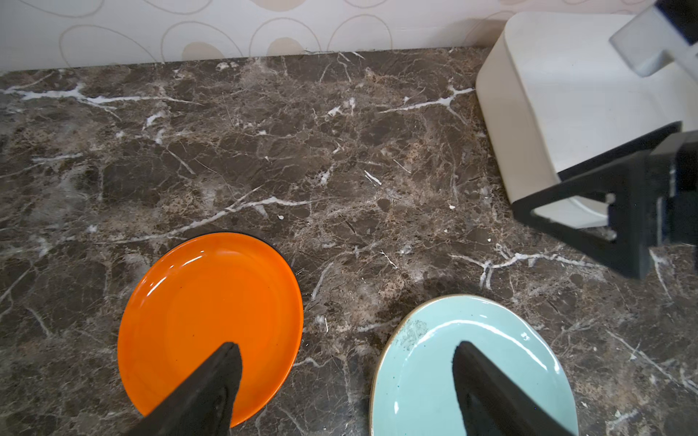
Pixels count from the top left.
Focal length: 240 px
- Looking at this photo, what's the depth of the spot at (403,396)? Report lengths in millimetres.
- about 232 millimetres
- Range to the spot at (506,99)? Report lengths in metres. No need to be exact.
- about 0.29 metres
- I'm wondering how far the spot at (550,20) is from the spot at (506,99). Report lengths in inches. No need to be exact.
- about 5 inches
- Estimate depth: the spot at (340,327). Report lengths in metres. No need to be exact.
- about 0.25 metres
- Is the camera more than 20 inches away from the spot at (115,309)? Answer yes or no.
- no
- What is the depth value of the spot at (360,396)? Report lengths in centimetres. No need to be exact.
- about 24 centimetres
